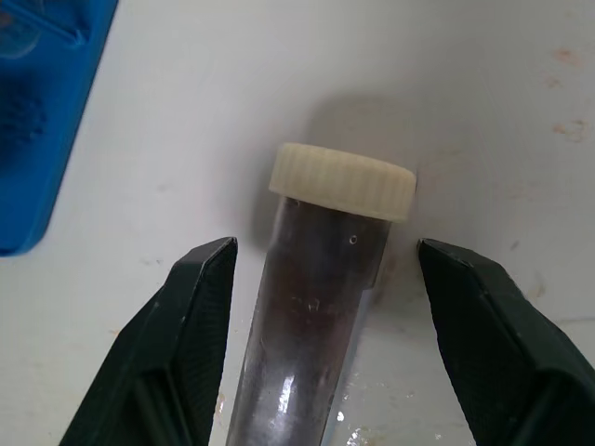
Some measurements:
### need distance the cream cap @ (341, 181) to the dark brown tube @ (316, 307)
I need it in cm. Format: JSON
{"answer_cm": 3.1}

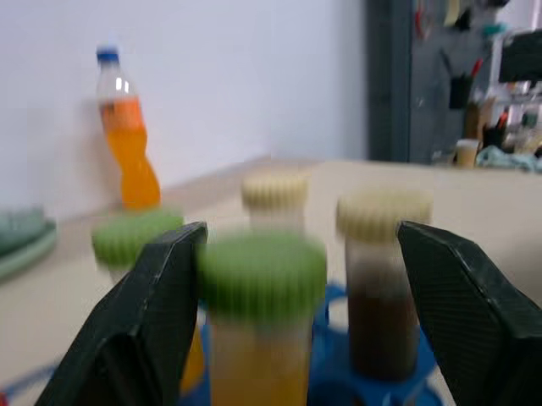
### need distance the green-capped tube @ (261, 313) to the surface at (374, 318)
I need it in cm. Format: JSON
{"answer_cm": 6.9}

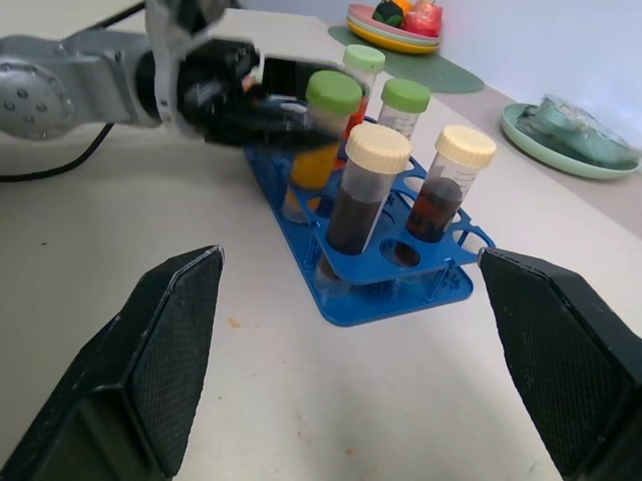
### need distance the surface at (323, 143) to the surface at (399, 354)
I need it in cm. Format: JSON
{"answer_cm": 14.5}

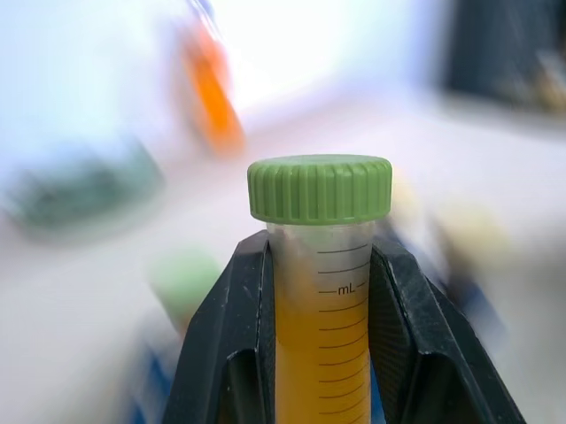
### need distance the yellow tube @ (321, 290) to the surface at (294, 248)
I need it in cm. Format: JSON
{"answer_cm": 1.2}

